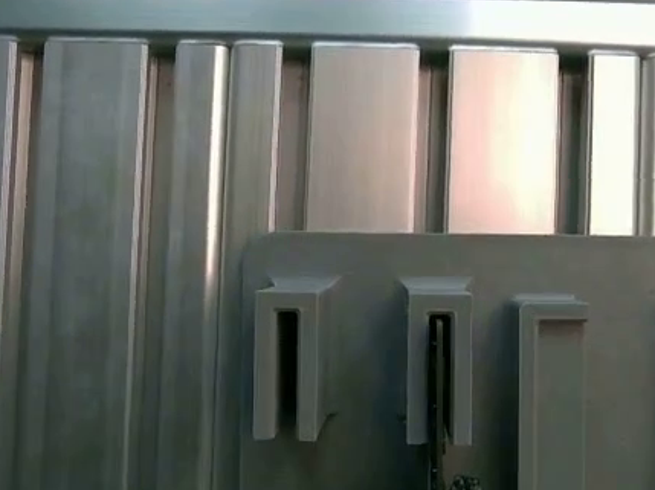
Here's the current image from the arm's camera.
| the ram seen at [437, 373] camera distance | 14.6 centimeters |
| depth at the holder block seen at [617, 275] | 15.9 centimeters |
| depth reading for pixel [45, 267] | 17.8 centimeters |
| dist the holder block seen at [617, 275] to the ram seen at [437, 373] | 5.8 centimeters |
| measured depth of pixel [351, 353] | 16.5 centimeters |
